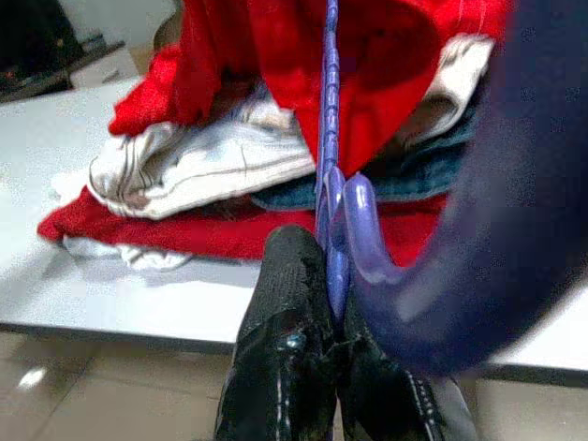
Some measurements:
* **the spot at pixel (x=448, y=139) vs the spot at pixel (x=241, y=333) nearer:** The spot at pixel (x=241, y=333)
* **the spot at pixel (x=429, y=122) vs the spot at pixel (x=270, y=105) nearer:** The spot at pixel (x=429, y=122)
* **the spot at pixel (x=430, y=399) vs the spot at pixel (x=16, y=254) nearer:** The spot at pixel (x=430, y=399)
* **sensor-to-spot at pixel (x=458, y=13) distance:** 24.7 centimetres
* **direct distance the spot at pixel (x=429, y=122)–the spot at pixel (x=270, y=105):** 15.2 centimetres
